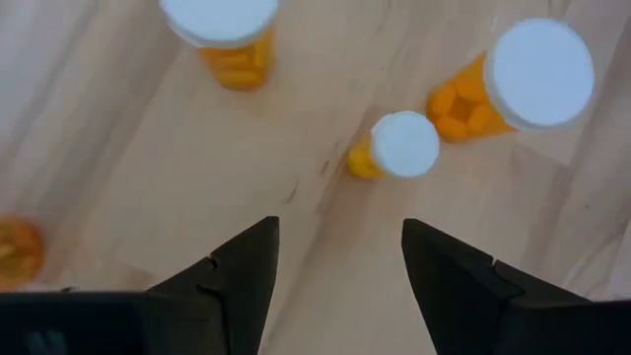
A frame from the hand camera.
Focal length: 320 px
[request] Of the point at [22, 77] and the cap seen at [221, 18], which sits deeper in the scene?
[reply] point at [22, 77]
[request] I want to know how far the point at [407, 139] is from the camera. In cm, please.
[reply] 12.8
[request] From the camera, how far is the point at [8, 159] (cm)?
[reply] 16.4
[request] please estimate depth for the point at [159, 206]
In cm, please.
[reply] 17.3
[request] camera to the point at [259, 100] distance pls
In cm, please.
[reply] 18.2
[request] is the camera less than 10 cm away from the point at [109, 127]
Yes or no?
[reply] no
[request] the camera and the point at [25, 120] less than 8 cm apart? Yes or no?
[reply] no
